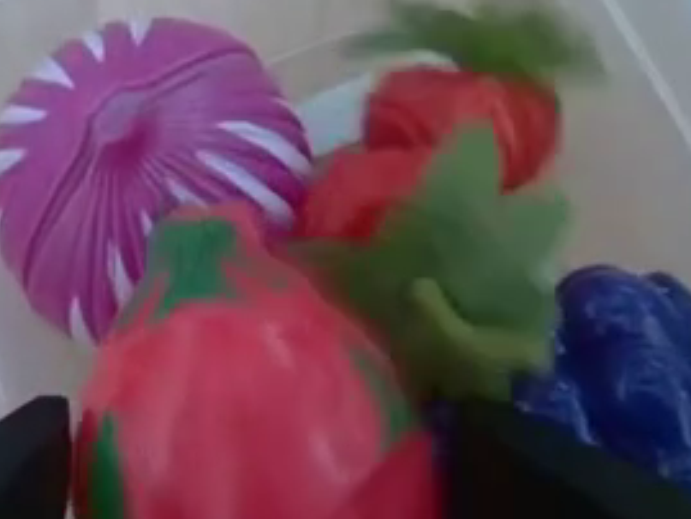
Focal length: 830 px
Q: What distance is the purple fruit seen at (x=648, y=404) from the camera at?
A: Looks like 4.5 inches.
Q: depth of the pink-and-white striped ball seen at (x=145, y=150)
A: Roughly 4.7 inches from the viewpoint.
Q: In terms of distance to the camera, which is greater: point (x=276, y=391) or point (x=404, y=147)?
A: That's point (x=404, y=147).
